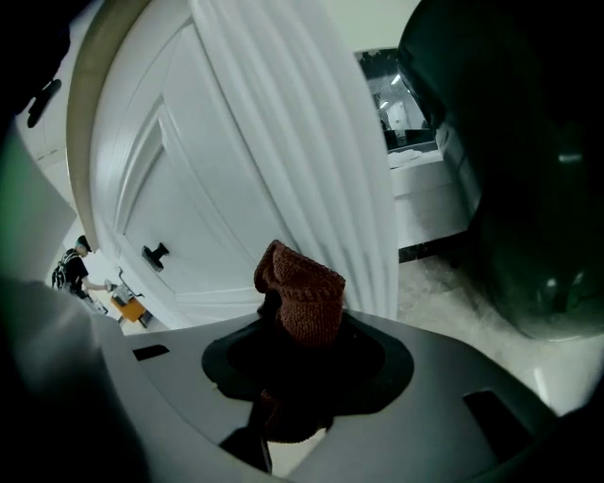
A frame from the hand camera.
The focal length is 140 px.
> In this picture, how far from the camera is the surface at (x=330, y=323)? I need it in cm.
7.3 cm
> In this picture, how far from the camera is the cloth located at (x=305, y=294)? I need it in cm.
7.3 cm
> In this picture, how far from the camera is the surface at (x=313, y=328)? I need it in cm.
7.2 cm
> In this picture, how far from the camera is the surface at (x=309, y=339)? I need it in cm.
7.2 cm
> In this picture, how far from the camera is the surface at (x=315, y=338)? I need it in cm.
7.2 cm
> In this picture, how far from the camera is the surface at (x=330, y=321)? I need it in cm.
7.3 cm
